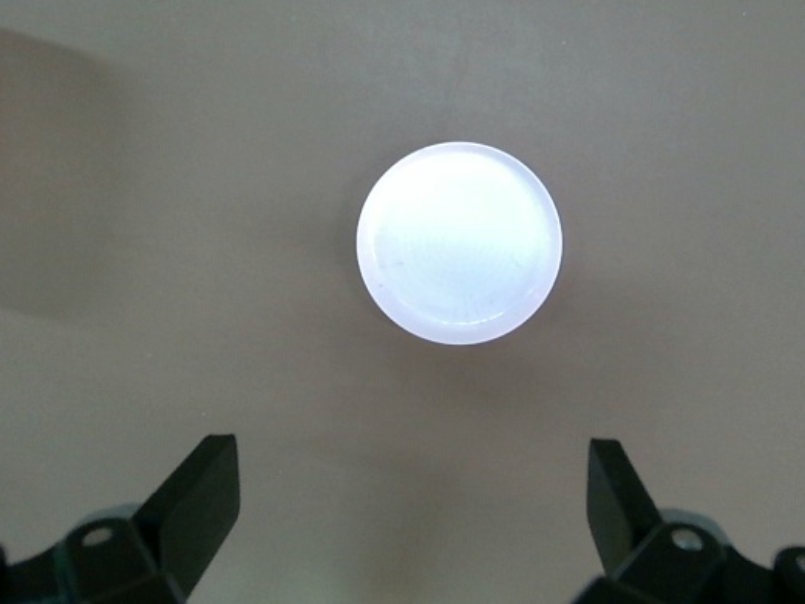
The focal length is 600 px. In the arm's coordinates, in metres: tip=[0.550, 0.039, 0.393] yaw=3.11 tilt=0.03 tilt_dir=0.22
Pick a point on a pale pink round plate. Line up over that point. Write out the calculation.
Pale pink round plate: pixel (458, 241)
Where the gripper would land: (454, 249)
Offset right in the picture ≈ 0.004 m
Offset up in the picture ≈ 0.006 m
Picture right, in the arm's axes = (cos(yaw), sin(yaw)) = (cos(3.11), sin(3.11)) = (-1.000, 0.032)
Picture up, in the arm's axes = (-sin(yaw), cos(yaw)) = (-0.032, -1.000)
Move = offset right × picture right + offset up × picture up = 0.004 × (-1.000, 0.032) + 0.006 × (-0.032, -1.000) = (-0.004, -0.006) m
Goal = tip + move = (0.550, 0.039) + (-0.004, -0.006) = (0.546, 0.033) m
Distance to move = √((-0.004)² + (-0.006)²) = 0.007 m
Lined up to begin with (within 0.02 m)? 0.007 < 0.02, so yes
